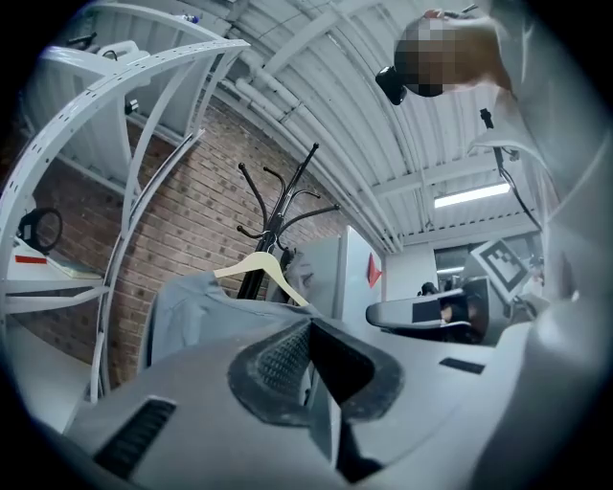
Question: Tell me the depth offset from pixel column 183, row 253 to pixel column 354, row 125.
Answer: 63 cm

Question: Which sits in front relative to the camera, pixel column 343, row 310 or pixel column 442, row 278?
Answer: pixel column 343, row 310

Question: How far from the camera would you say pixel column 392, row 141 is?
Answer: 132 cm

Question: Which of these is closer to the viewer: pixel column 418, row 200 or pixel column 418, row 158?
Answer: pixel column 418, row 158

Question: What is the Euclidean distance between pixel column 418, row 158 and pixel column 392, row 141?
Answer: 36 cm

Question: how far between pixel column 418, row 200 and pixel column 354, row 125
Answer: 163 cm

